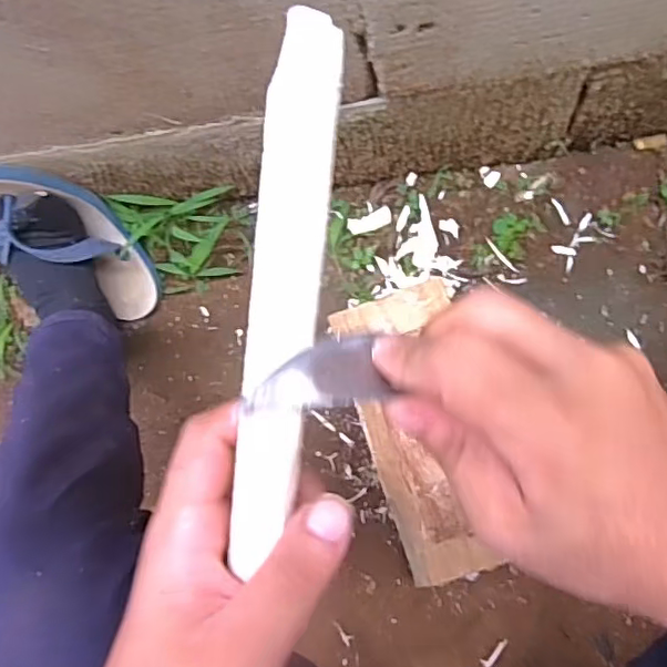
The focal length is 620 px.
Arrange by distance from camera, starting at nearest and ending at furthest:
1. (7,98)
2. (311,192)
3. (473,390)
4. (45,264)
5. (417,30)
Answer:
(473,390) → (311,192) → (417,30) → (7,98) → (45,264)

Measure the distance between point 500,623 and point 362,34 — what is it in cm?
52.3

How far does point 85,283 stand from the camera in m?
0.639

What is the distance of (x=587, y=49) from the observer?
42.6 centimetres

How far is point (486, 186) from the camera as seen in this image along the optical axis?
64.5 cm

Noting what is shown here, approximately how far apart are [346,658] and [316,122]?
0.557 meters

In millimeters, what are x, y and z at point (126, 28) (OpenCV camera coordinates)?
(-119, -176, 368)

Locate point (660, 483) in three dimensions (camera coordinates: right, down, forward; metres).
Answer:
(0.098, 0.045, 0.184)

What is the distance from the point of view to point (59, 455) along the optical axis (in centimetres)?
40.0

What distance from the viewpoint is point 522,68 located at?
0.446 metres

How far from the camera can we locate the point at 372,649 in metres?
0.601

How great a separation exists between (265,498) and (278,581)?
0.027m

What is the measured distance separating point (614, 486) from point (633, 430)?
0.019 metres

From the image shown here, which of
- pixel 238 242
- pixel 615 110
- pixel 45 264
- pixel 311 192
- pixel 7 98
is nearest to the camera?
pixel 311 192

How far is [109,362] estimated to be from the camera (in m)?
0.536

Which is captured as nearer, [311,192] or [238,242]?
[311,192]

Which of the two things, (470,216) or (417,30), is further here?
(470,216)

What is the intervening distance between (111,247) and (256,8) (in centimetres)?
36.3

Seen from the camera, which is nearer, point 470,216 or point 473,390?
point 473,390

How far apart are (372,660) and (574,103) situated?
21.18 inches

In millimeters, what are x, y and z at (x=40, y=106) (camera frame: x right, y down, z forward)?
(-214, -165, 466)

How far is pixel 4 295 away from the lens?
30.33 inches

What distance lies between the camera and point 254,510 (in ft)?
0.704
